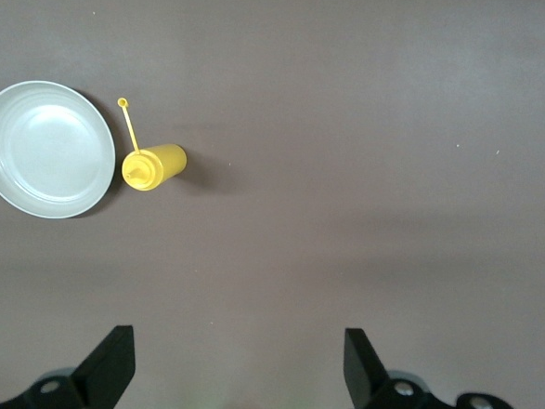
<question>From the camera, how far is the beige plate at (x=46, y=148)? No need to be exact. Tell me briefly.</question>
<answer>The distance from the camera to the beige plate at (x=46, y=148) is 53 cm.</answer>
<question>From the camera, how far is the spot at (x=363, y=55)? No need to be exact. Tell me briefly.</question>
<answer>The distance from the camera to the spot at (x=363, y=55) is 52 cm.</answer>
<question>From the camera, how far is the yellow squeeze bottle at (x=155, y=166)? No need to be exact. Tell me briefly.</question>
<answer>The distance from the camera to the yellow squeeze bottle at (x=155, y=166) is 41 cm.</answer>
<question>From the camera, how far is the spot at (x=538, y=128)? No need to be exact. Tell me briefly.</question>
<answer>The distance from the camera to the spot at (x=538, y=128) is 56 cm.</answer>
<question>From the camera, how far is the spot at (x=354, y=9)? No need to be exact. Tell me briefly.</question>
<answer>The distance from the camera to the spot at (x=354, y=9) is 51 cm.</answer>
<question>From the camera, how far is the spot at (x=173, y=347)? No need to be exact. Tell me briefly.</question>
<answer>The distance from the camera to the spot at (x=173, y=347) is 62 cm.</answer>
